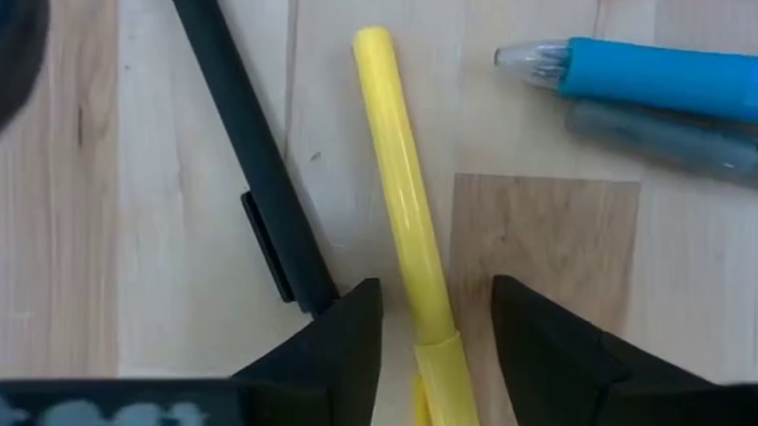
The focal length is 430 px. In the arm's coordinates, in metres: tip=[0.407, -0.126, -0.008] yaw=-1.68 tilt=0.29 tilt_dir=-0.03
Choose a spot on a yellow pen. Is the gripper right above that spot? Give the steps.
Yellow pen: at (440, 352)
Spot straight below the gripper: (442, 299)
Error right in the picture ≈ -0.001 m
Error up in the picture ≈ -0.010 m
Picture right, in the arm's axes = (cos(yaw), sin(yaw)) = (cos(-1.68), sin(-1.68)) = (-0.109, -0.994)
Picture up, in the arm's axes = (-sin(yaw), cos(yaw)) = (0.994, -0.109)
Move = error right × picture right + error up × picture up = -0.001 × (-0.109, -0.994) + (-0.010) × (0.994, -0.109) = (-0.010, 0.002) m
New position = tip + move = (0.407, -0.126) + (-0.010, 0.002) = (0.397, -0.124) m
Distance to move = √((-0.010)² + 0.002²) = 0.010 m
Lined up (within 0.02 m)? 0.010 < 0.02, so yes
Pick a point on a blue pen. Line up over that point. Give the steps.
Blue pen: at (724, 85)
Spot straight below the gripper: (442, 299)
Error right in the picture ≈ 0.058 m
Error up in the picture ≈ 0.049 m
Picture right, in the arm's axes = (cos(yaw), sin(yaw)) = (cos(-1.68), sin(-1.68)) = (-0.109, -0.994)
Picture up, in the arm's axes = (-sin(yaw), cos(yaw)) = (0.994, -0.109)
Move = error right × picture right + error up × picture up = 0.058 × (-0.109, -0.994) + 0.049 × (0.994, -0.109) = (0.042, -0.063) m
New position = tip + move = (0.407, -0.126) + (0.042, -0.063) = (0.449, -0.189) m
Distance to move = √(0.042² + (-0.063)²) = 0.076 m
Already lined up (within 0.02 m)? 0.076 ≥ 0.02, so no
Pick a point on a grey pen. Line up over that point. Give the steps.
Grey pen: at (729, 153)
Spot straight below the gripper: (442, 299)
Error right in the picture ≈ 0.064 m
Error up in the picture ≈ 0.036 m
Picture right, in the arm's axes = (cos(yaw), sin(yaw)) = (cos(-1.68), sin(-1.68)) = (-0.109, -0.994)
Picture up, in the arm's axes = (-sin(yaw), cos(yaw)) = (0.994, -0.109)
Move = error right × picture right + error up × picture up = 0.064 × (-0.109, -0.994) + 0.036 × (0.994, -0.109) = (0.029, -0.068) m
New position = tip + move = (0.407, -0.126) + (0.029, -0.068) = (0.436, -0.194) m
Distance to move = √(0.029² + (-0.068)²) = 0.074 m
Already lined up (within 0.02 m)? 0.074 ≥ 0.02, so no
